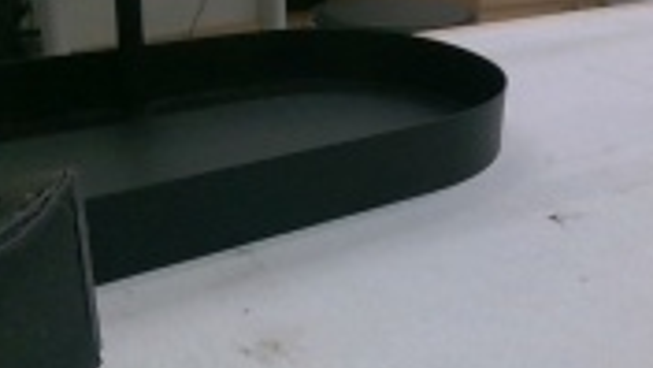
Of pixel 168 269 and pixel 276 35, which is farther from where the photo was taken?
pixel 276 35

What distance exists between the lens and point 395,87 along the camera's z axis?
433 millimetres

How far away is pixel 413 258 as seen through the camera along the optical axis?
27.3cm

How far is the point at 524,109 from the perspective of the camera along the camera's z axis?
0.408 metres

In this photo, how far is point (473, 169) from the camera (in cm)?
33.0

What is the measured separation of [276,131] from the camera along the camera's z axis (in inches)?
14.98

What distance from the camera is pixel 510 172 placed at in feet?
1.104

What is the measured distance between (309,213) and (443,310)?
6.8 centimetres

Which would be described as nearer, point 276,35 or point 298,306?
point 298,306

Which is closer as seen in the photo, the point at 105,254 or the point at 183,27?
the point at 105,254

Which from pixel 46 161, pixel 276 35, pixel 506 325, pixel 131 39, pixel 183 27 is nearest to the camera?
pixel 506 325

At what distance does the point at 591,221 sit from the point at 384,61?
0.570 ft

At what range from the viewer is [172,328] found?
23.7cm

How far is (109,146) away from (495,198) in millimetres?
170

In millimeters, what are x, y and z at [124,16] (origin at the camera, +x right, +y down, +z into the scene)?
(-91, -76, 374)

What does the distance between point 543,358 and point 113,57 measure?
254 mm

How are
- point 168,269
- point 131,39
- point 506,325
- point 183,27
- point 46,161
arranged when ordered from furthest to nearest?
point 183,27 > point 131,39 > point 46,161 > point 168,269 > point 506,325

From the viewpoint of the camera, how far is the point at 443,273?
0.264 m

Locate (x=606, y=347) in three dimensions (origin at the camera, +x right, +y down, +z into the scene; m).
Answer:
(0.080, 0.047, 0.225)

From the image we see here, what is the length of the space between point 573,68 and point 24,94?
30.5 centimetres

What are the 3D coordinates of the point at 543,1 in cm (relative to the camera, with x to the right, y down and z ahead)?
(90.4, -75.6, 326.1)

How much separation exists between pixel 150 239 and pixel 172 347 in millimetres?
45

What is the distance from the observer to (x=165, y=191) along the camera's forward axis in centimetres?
25.7
